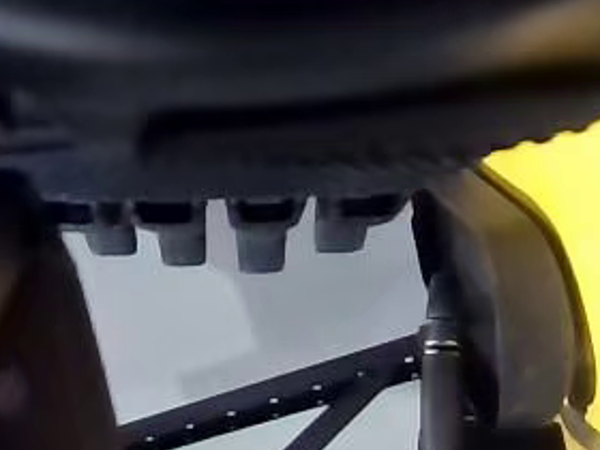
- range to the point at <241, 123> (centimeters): 6
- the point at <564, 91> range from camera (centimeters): 7
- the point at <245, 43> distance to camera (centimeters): 5
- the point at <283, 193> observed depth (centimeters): 7
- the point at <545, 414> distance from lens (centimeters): 38
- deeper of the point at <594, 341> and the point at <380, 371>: point at <380, 371>
